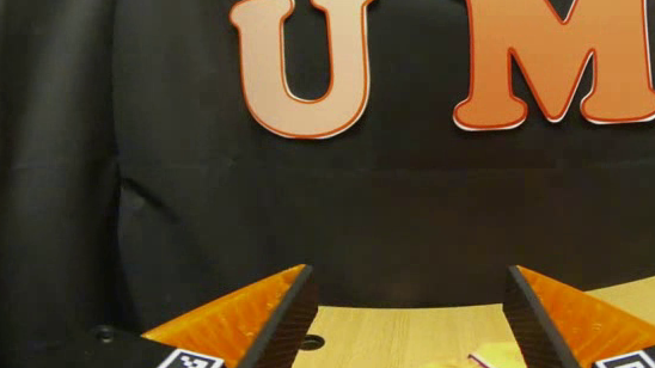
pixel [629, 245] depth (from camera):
25 inches
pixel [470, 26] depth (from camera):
23 inches
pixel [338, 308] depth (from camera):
32 inches
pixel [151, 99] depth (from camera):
33 inches
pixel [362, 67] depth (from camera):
27 inches
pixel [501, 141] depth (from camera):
25 inches
